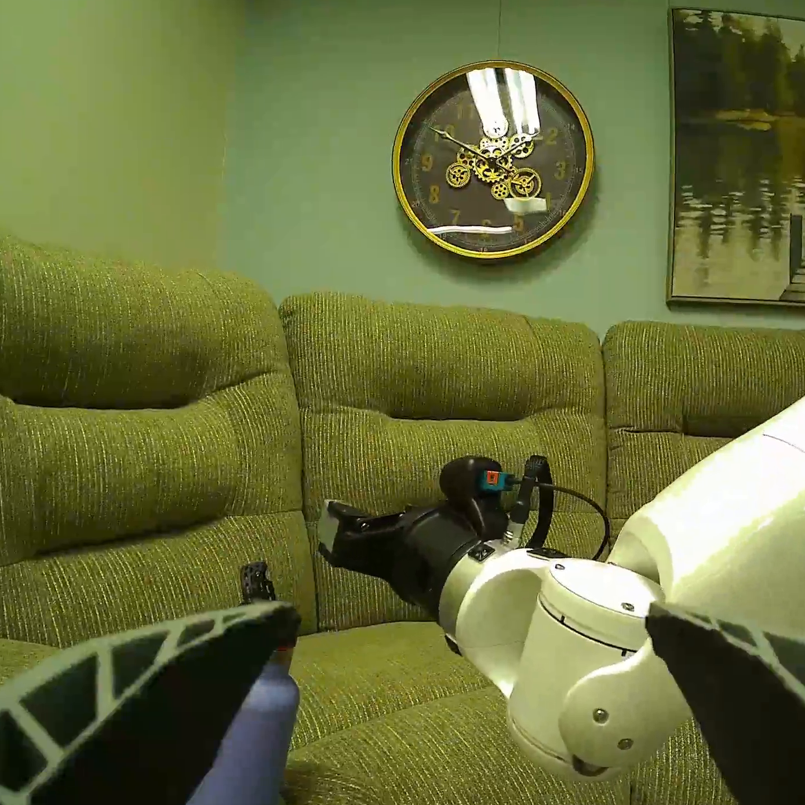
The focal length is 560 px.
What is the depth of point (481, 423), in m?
1.207
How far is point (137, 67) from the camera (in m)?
1.318
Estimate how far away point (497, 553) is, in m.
0.339
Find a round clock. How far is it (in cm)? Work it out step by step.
Position in the image: (491, 159)
Edge pixels: (393, 159), (593, 159)
Span in pixels = 593 - 393 = 200 px
Physical span ~ 59.4 cm
Distance from the camera = focal length * physical span / span in pixels = 560 * 59.4 / 200 = 166.3 cm
